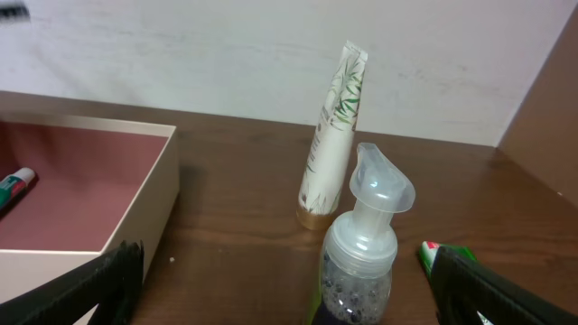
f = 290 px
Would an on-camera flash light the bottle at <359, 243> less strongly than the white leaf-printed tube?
no
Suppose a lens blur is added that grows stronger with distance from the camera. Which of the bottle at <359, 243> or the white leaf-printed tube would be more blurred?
the white leaf-printed tube
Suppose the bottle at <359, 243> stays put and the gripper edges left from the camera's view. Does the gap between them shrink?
no
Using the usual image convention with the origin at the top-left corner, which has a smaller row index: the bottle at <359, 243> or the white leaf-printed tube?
the white leaf-printed tube
